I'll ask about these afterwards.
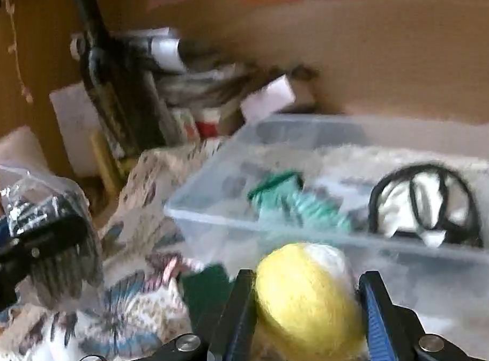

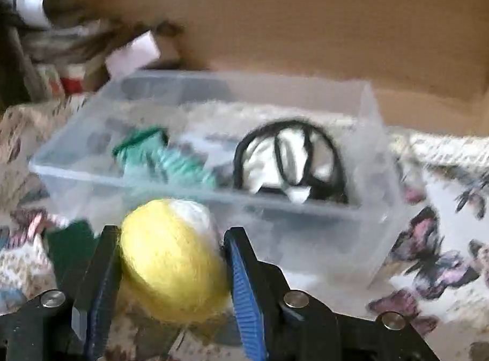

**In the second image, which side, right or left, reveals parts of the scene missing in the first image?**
Right

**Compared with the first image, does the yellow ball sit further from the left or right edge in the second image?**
Right

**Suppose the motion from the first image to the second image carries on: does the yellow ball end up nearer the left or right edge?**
Left

